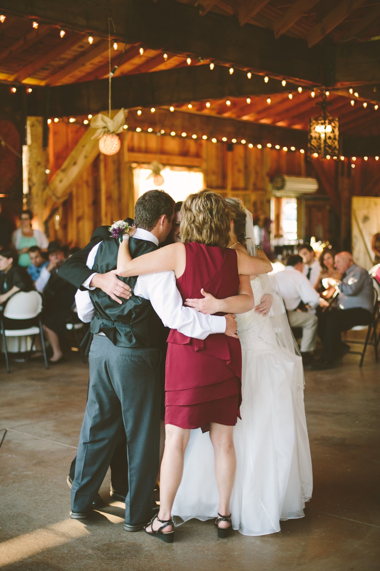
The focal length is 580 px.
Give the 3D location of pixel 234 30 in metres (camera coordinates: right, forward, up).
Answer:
(0.44, 5.75, 2.53)

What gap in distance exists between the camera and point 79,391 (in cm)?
525

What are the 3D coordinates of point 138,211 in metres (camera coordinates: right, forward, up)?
(-0.23, 2.58, 0.33)

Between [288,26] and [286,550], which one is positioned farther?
[288,26]

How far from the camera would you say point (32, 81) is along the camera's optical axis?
884cm

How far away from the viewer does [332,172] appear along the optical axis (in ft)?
48.8

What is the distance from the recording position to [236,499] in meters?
2.67

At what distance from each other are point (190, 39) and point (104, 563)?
4.62 meters

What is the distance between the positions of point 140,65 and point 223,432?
8033mm

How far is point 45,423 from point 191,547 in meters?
2.09

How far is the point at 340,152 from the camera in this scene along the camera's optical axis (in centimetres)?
1380

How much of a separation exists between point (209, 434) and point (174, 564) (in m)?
0.55

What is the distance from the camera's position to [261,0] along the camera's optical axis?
5.36 m

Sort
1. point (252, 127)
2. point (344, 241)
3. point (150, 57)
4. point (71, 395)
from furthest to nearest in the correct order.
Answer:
point (344, 241) > point (252, 127) > point (150, 57) > point (71, 395)

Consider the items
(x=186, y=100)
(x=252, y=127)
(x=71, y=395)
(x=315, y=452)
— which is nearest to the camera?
(x=315, y=452)

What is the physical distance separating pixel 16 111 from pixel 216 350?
7.15 m

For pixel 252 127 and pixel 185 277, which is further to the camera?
pixel 252 127

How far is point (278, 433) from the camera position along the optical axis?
2.73m

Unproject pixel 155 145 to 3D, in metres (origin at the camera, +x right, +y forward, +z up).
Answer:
(-0.67, 11.32, 2.74)

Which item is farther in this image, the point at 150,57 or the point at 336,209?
the point at 336,209

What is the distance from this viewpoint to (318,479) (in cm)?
328

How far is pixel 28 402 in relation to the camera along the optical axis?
4.89 metres

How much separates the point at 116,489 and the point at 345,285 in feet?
13.3
